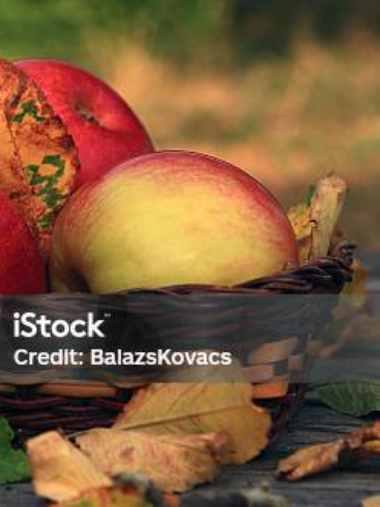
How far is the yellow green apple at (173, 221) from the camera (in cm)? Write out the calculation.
Edge pixels: (48, 254), (295, 238)
Real size ≈ 7.3 cm
Size in pixels = √((295 - 48)² + (254 - 238)²) = 248 px
Focal length ≈ 3860 px
Depth = focal length · real size / size in pixels = 3860 · 7.3 / 248 = 113.6 cm
